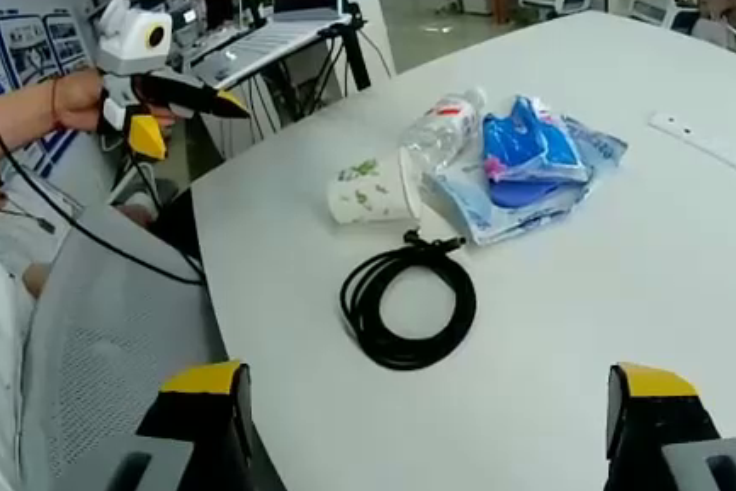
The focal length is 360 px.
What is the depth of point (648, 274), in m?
0.258
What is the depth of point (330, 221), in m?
0.381
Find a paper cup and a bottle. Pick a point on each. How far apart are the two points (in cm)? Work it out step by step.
Paper cup: at (374, 189), depth ≈ 33.0 cm
Bottle: at (434, 141), depth ≈ 38.2 cm
Difference across the image ≈ 7.9 cm
Depth difference = 38.2 − 33.0 = 5.2 cm
Straight-line distance = √(difference across the image² + depth difference²) = √(7.9² + 5.2²) = 9.5 cm
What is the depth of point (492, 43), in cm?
74.8
